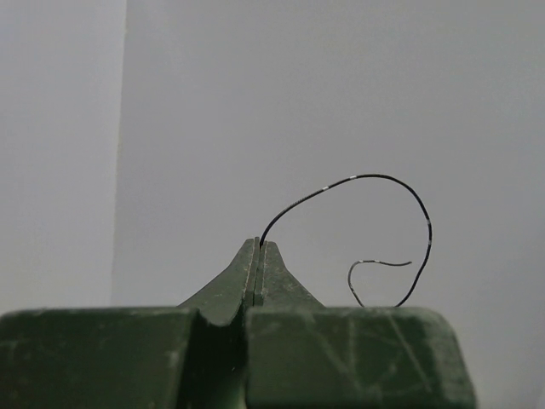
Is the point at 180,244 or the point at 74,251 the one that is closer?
the point at 74,251

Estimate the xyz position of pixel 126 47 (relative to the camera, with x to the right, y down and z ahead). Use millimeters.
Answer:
(-285, -311, 634)

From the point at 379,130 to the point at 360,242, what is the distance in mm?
255

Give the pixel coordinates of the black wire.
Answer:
(375, 175)

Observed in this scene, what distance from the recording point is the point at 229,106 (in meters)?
0.67

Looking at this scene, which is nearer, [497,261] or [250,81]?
[250,81]

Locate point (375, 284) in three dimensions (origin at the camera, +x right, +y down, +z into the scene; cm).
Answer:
(24.6, 18.2, 81.0)

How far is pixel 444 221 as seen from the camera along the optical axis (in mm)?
764

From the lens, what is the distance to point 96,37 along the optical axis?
525 millimetres

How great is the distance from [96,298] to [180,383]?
2.588 feet

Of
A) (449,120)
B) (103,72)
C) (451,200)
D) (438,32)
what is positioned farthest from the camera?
(451,200)

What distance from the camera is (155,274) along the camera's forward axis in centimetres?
78.5

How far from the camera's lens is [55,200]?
0.49 meters

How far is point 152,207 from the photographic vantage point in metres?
0.73

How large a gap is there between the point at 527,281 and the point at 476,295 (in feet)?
0.42

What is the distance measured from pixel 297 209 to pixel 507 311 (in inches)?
24.00

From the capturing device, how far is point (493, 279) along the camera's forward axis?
2.665ft

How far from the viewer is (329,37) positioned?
0.64 m
